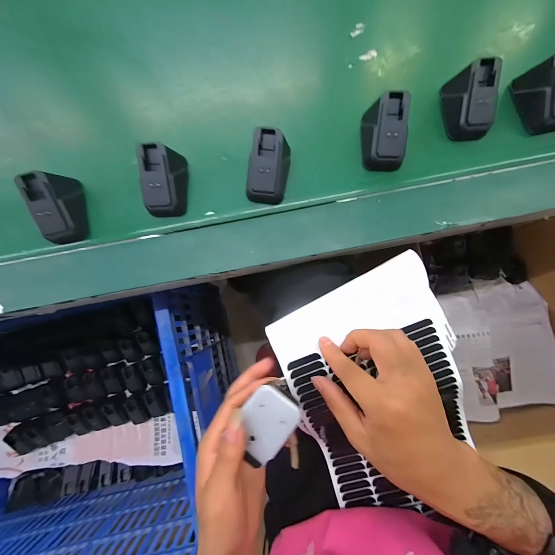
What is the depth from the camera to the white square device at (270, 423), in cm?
20.7
